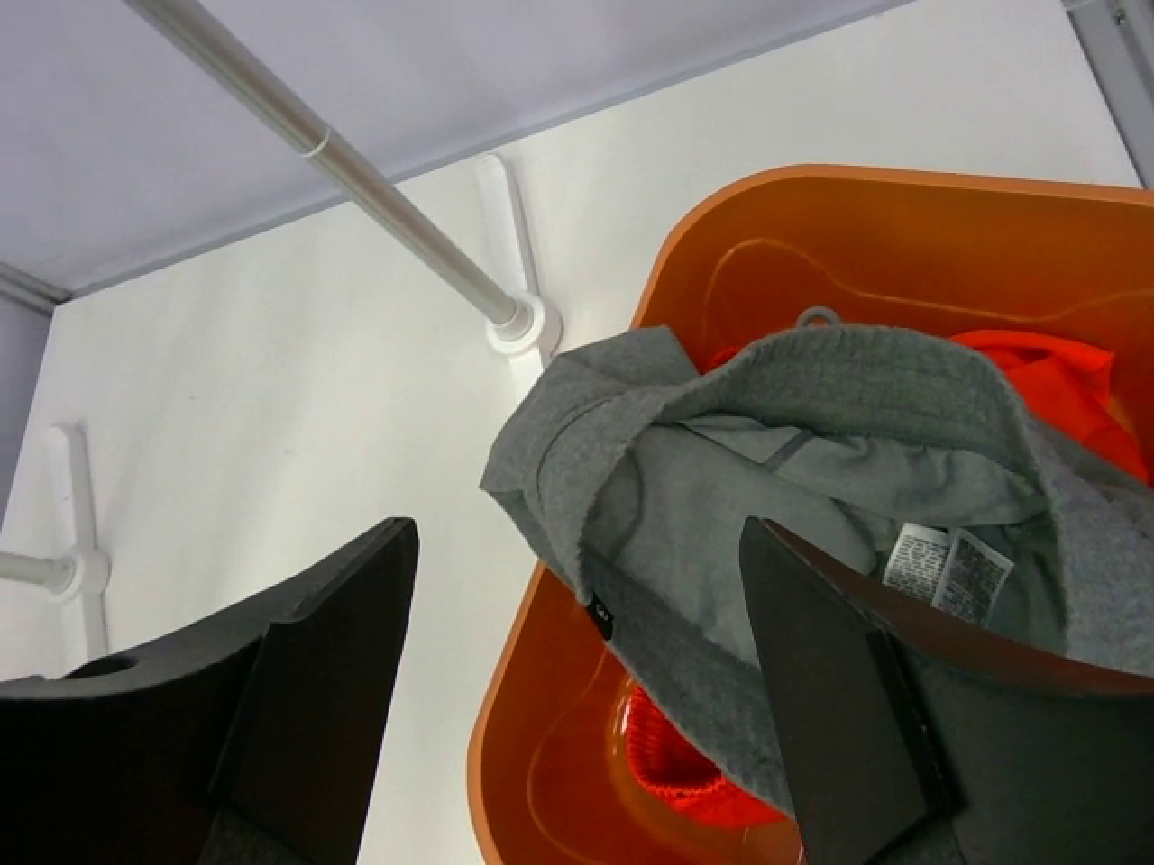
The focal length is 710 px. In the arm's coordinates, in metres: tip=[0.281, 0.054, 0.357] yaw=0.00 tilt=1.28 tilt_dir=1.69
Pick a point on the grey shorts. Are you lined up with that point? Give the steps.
Grey shorts: at (810, 476)
Going straight down, the gripper lands at: (785, 657)
Gap right in the image ≈ 0.038 m
Gap up in the image ≈ 0.065 m
Image right, in the arm's axes = (cos(yaw), sin(yaw)) = (cos(0.00), sin(0.00)) = (1.000, 0.000)
Image up, in the arm's axes = (-sin(yaw), cos(yaw)) = (0.000, 1.000)
Move = gap right × image right + gap up × image up = 0.038 × (1.000, 0.000) + 0.065 × (0.000, 1.000) = (0.038, 0.065) m
New position = tip + move = (0.281, 0.054) + (0.038, 0.065) = (0.319, 0.119) m
Length of the move = √(0.038² + 0.065²) = 0.075 m
Lined up (within 0.02 m)? 0.075 ≥ 0.02, so no
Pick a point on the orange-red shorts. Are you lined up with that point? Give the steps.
Orange-red shorts: at (691, 773)
Going straight down, the gripper lands at: (785, 657)
Gap right in the image ≈ -0.046 m
Gap up in the image ≈ -0.063 m
Image right, in the arm's axes = (cos(yaw), sin(yaw)) = (cos(0.00), sin(0.00)) = (1.000, 0.000)
Image up, in the arm's axes = (-sin(yaw), cos(yaw)) = (0.000, 1.000)
Move = gap right × image right + gap up × image up = -0.046 × (1.000, 0.000) + (-0.063) × (0.000, 1.000) = (-0.046, -0.063) m
New position = tip + move = (0.281, 0.054) + (-0.046, -0.063) = (0.235, -0.009) m
Length of the move = √((-0.046)² + (-0.063)²) = 0.078 m
Lined up (within 0.02 m)? 0.078 ≥ 0.02, so no
